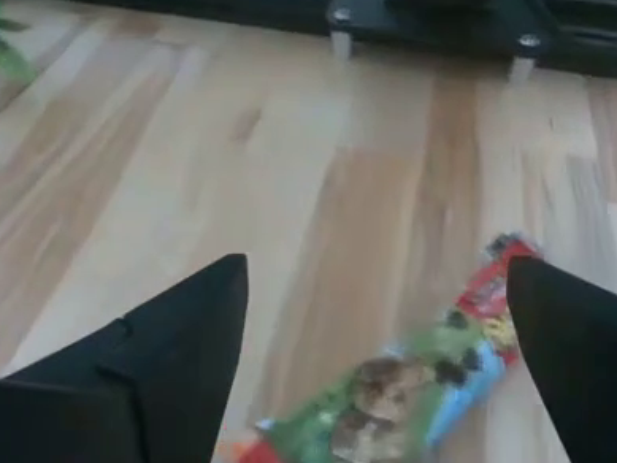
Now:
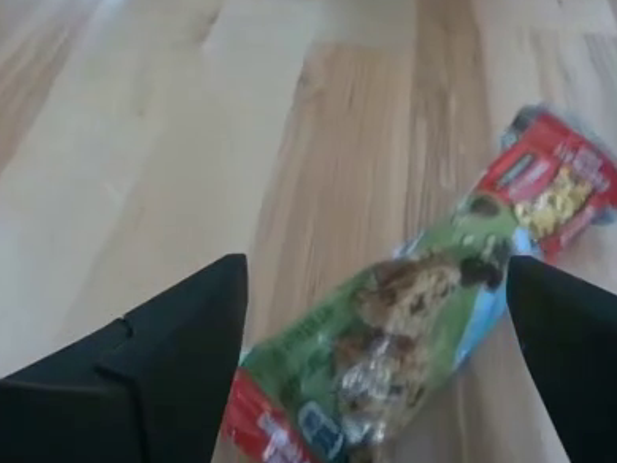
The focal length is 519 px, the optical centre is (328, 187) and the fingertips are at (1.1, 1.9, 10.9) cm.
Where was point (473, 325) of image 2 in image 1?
[441, 417]
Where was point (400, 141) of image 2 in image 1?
[401, 247]
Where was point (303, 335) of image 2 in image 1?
[310, 414]
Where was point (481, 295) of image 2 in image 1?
[449, 392]
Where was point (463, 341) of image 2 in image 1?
[433, 429]
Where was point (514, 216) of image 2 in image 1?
[481, 330]
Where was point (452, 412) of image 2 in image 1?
out of view
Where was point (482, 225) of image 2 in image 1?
[455, 336]
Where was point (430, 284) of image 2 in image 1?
[411, 380]
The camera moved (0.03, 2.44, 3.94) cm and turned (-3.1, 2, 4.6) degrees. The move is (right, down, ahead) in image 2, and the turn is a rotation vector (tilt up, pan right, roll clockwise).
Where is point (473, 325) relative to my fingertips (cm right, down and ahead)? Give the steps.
Same point in image 1: (441, 417)
Lens distortion: small
Without the rotation = (441, 417) rotated by (3.1, -2, -4.6) degrees = (436, 374)
Disparity in y = 374 - 325 = 49 px
Pixels from centre = 374 - 187 = 187 px
Depth = (focal length * move down - pixels from centre * move ahead) / disparity = (519 * 2.44 - 187 * 3.94) / 49 = (1266.36 - 736.78) / 49 = 529.58 / 49 = 10.8 cm
Right of the camera = (x - centre x) * depth / focal length = (473 - 328) * 10.8 / 519 = 3.0 cm
Down from the camera = (y - centre y) * depth / focal length = (325 - 187) * 10.8 / 519 = 2.9 cm
From the fingertips = (right, down, depth) - fingertips = (3.0, 2.9, 10.8) - (1.1, 1.9, 10.9) = (1.9, 1.0, -0.1) cm
Is that point where the fingertips would close? maybe
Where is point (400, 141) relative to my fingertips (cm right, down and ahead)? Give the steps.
Same point in image 1: (401, 247)
Lens distortion: small
Without the rotation = (401, 247) rotated by (3.1, -2, -4.6) degrees = (386, 213)
Disparity in y = 213 - 141 = 72 px
Pixels from centre = 213 - 187 = 26 px
Depth = (focal length * move down - pixels from centre * move ahead) / disparity = (519 * 2.44 - 26 * 3.94) / 72 = (1266.36 - 102.44) / 72 = 1163.92 / 72 = 16.2 cm
Right of the camera = (x - centre x) * depth / focal length = (400 - 328) * 16.2 / 519 = 2.2 cm
Down from the camera = (y - centre y) * depth / focal length = (141 - 187) * 16.2 / 519 = -1.4 cm
From the fingertips = (right, down, depth) - fingertips = (2.2, -1.4, 16.2) - (1.1, 1.9, 10.9) = (1.1, -3.3, 5.3) cm
Is that point where the fingertips would close? no
